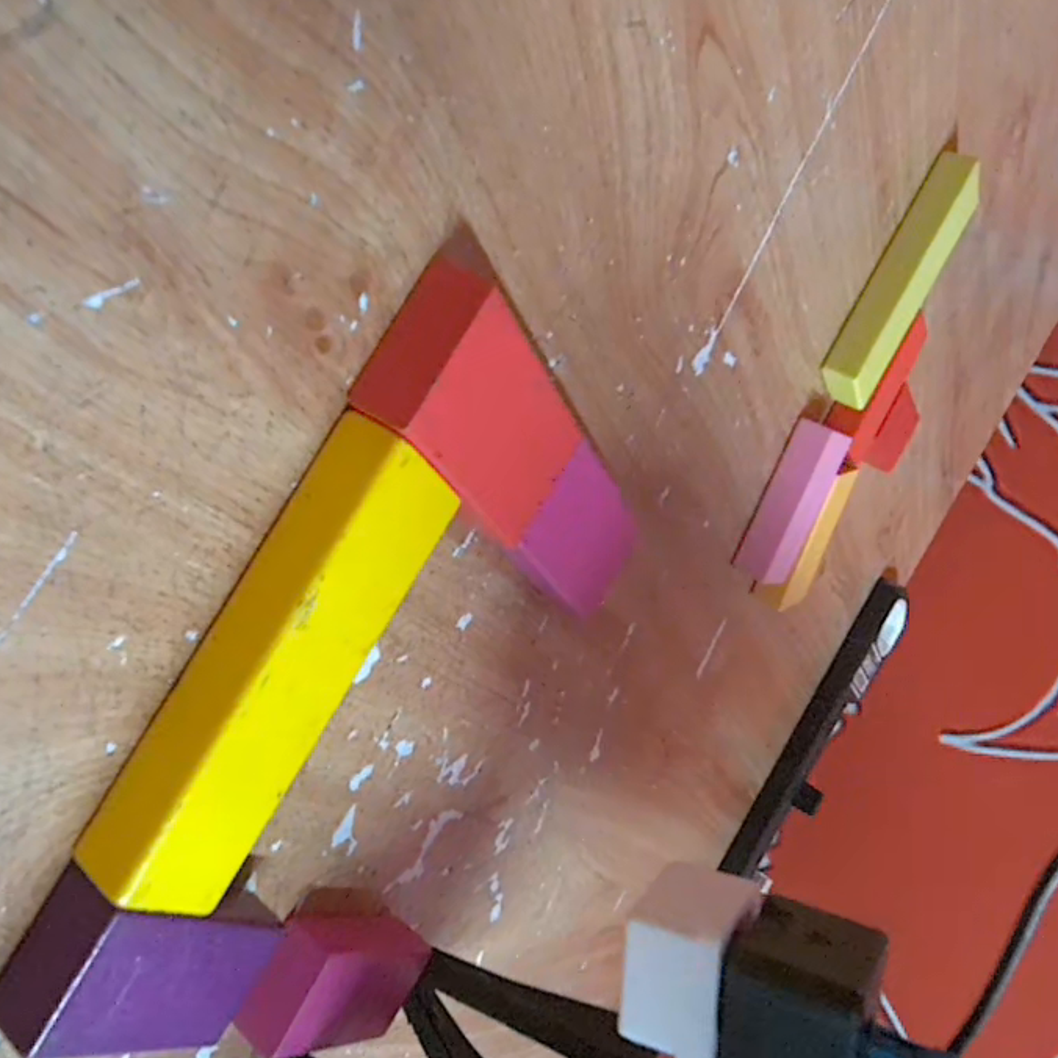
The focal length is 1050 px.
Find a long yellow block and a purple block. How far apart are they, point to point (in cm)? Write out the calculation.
Long yellow block: at (262, 687), depth ≈ 18.2 cm
Purple block: at (115, 982), depth ≈ 18.5 cm
Offset across the image ≈ 5.5 cm
Depth offset = 18.5 - 18.2 = 0.3 cm
Straight-line distance = √(offset across the image² + depth offset²) = √(5.5² + 0.3²) = 5.5 cm
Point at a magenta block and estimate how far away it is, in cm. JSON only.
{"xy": [345, 969], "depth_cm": 26.5}
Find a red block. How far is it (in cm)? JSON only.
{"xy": [459, 388], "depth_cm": 18.9}
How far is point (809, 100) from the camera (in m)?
0.285
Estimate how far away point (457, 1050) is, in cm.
30.7
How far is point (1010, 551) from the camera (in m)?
0.820
